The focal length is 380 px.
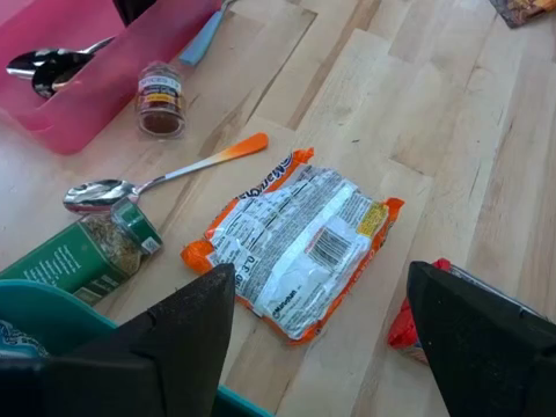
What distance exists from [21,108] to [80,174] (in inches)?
3.68

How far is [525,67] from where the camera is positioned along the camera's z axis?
0.392 metres

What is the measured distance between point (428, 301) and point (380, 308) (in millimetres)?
201

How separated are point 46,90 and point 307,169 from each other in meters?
0.235

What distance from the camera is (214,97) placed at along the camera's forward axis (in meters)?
0.358

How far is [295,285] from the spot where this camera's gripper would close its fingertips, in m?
0.143

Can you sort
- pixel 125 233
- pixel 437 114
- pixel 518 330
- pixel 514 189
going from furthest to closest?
pixel 437 114 > pixel 514 189 > pixel 125 233 > pixel 518 330

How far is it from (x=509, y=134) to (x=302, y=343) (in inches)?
11.12

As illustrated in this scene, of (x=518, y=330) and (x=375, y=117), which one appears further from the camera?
(x=375, y=117)

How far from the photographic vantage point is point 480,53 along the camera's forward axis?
1.304ft

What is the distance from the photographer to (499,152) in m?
0.345

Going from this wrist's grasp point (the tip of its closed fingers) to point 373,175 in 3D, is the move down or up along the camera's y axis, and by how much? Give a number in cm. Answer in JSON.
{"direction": "up", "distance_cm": 4.9}

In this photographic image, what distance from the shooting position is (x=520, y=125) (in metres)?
0.359

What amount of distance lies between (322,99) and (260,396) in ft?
0.866

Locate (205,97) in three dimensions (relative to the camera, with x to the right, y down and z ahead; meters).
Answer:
(-0.068, -0.105, 0.358)

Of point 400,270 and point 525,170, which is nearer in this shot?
point 400,270

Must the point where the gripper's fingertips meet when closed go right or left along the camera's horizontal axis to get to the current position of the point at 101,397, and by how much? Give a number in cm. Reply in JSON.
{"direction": "left", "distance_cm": 3.4}

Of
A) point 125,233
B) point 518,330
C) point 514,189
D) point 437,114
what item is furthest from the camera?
point 437,114

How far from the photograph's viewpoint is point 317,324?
9.68 inches

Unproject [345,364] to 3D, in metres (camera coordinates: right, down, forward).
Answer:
(0.049, 0.111, 0.264)

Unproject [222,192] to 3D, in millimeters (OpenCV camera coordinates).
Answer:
(-46, -13, 317)

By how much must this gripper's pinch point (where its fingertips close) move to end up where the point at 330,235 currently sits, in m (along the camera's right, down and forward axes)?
(0.024, -0.001, 0.158)

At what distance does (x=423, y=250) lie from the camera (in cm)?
30.2

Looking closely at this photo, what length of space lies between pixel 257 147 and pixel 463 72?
236 mm

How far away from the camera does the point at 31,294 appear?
6.88 inches

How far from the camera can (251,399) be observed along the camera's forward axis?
0.832ft

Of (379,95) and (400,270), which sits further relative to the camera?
(379,95)
